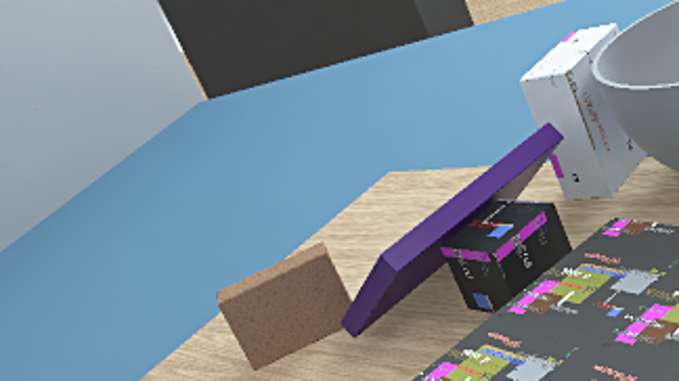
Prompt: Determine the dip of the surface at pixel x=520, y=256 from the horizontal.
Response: 90 deg

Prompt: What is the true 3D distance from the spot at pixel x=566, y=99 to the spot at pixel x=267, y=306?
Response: 0.204 metres

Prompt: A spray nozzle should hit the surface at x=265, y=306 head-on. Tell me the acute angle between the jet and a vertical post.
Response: 90 deg

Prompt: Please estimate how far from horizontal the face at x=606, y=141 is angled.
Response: 90 deg

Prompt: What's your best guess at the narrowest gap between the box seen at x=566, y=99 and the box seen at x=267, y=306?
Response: 0.141 metres

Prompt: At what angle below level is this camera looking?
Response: 19 deg

